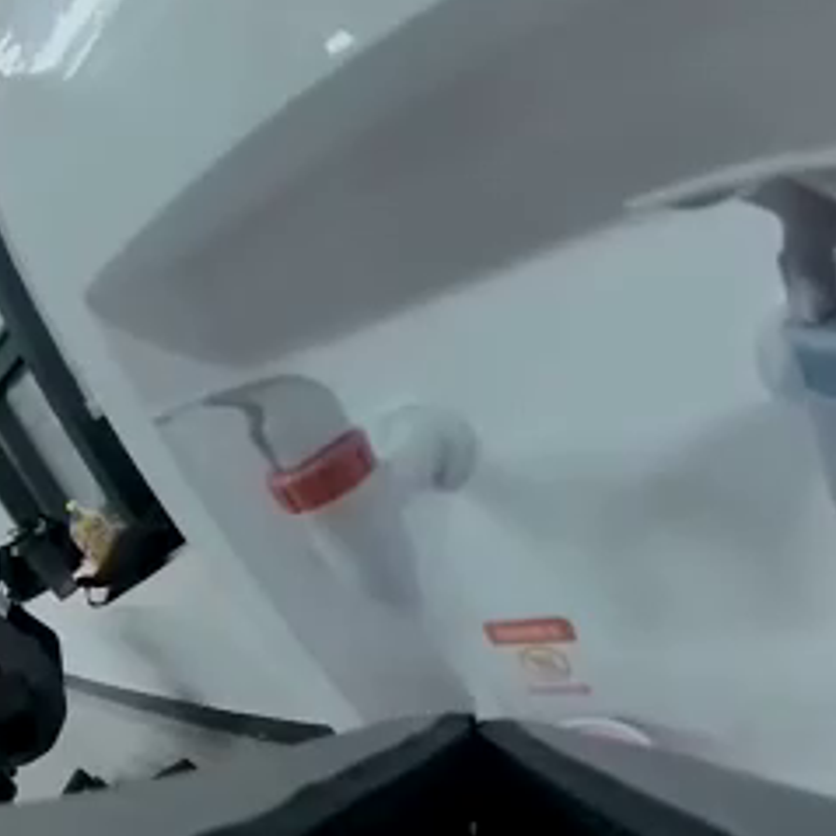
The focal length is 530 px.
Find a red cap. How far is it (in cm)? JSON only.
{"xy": [334, 470], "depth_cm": 11.1}
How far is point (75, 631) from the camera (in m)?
1.247
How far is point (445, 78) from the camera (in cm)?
8.6
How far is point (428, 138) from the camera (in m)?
0.100
